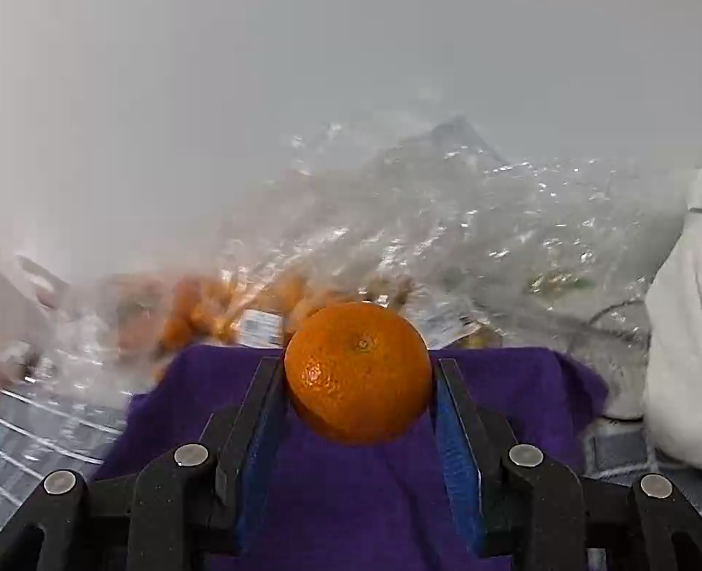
point <518, 117> camera distance ... 37 centimeters
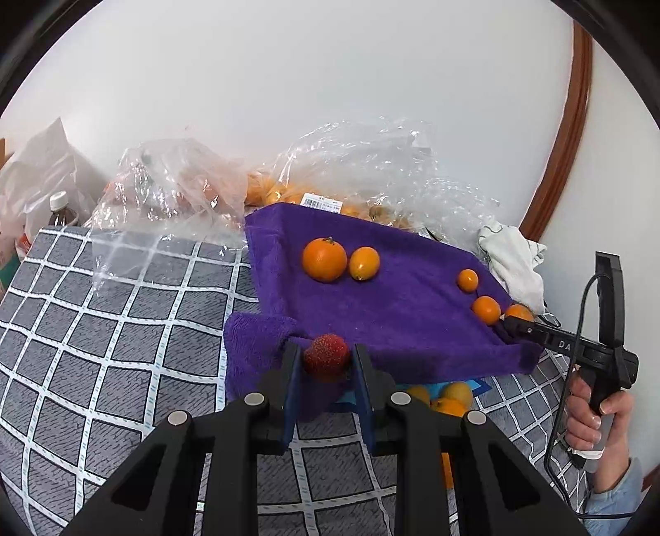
point <428, 273> camera distance ... 33 centimeters
